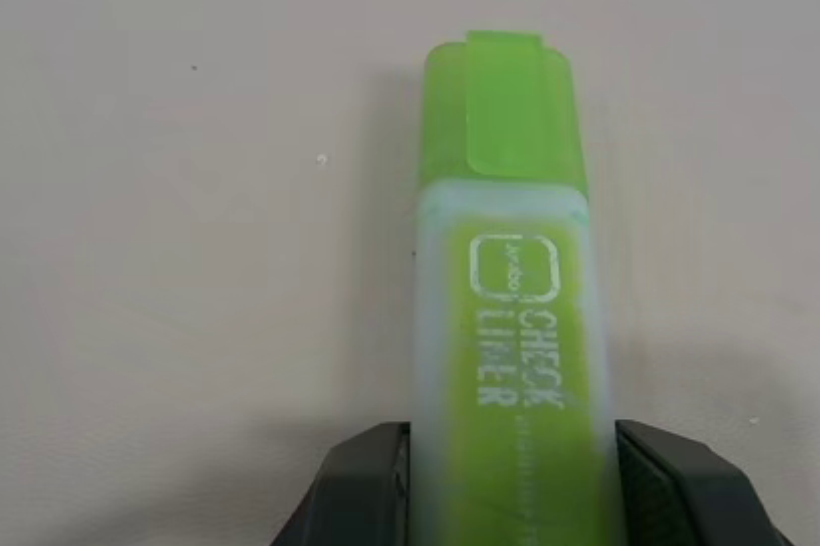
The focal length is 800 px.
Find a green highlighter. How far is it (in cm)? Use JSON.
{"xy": [521, 484], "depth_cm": 8.7}
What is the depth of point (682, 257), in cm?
12.6
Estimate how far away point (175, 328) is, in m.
0.12
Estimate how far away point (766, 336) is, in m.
0.12
